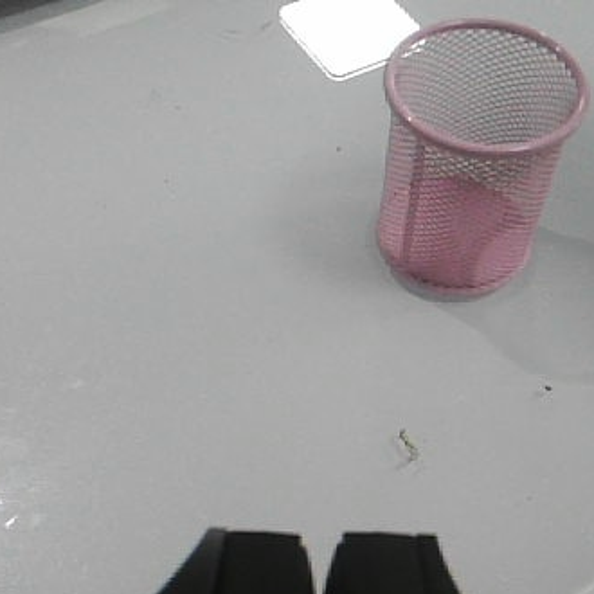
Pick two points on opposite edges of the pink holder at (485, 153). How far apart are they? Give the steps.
Real size ≈ 7.9 cm
Opposite edges: (390, 124), (552, 186)
Size in pixels = √((552 - 390)² + (186 - 124)²) = 173 px
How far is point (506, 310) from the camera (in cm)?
44.4
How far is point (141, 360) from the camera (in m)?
0.422
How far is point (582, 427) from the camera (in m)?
0.410
